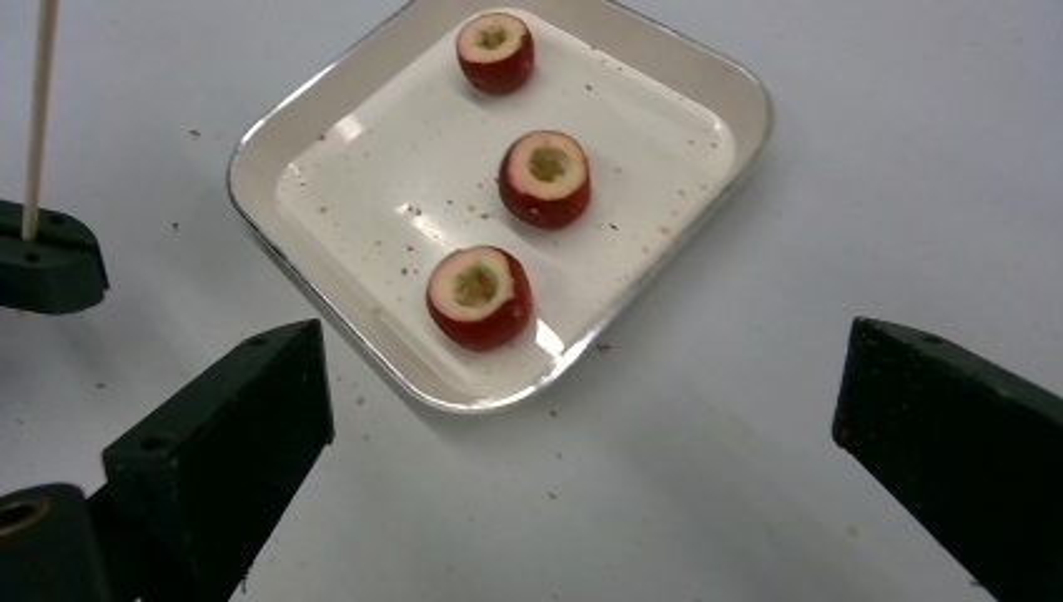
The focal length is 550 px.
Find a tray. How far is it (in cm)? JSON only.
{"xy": [364, 169], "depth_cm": 20.6}
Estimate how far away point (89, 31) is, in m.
0.28
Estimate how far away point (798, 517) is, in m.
0.14
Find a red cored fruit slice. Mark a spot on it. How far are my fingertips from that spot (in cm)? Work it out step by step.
Where the fingertips would meet: pixel (573, 332), depth ≈ 11.2 cm
Red cored fruit slice: pixel (477, 282), depth ≈ 16.2 cm
Ahead = object depth - fingertip depth = 16.2 - 11.2 = 5.0 cm
Right of the fingertips ≈ -2.5 cm
Down from the fingertips ≈ -1.2 cm
Straight-line distance = sqrt(ahead^2 + right^2 + down^2) = sqrt(5.0^2 + (-2.5)^2 + (-1.2)^2) = 5.7 cm
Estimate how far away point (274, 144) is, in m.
0.21
